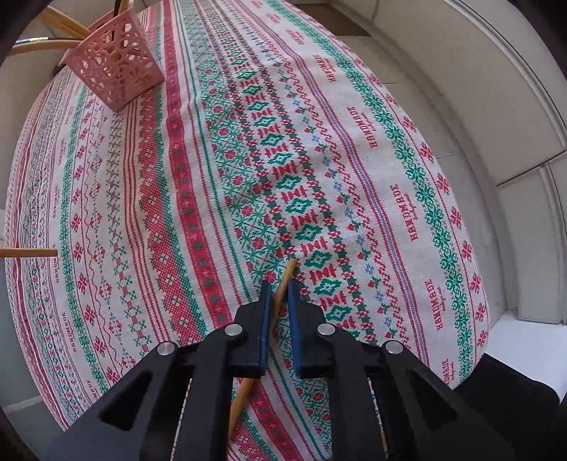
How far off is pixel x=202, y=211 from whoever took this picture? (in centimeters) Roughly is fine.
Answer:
Depth: 13cm.
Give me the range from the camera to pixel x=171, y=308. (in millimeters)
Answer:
Roughly 124mm from the viewpoint.
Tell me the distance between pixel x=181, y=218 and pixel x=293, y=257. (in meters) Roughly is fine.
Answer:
Around 0.08m.
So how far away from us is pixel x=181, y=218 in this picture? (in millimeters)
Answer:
The camera is 133mm from pixel x=181, y=218.
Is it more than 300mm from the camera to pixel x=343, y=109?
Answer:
no
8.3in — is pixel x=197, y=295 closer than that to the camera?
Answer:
yes
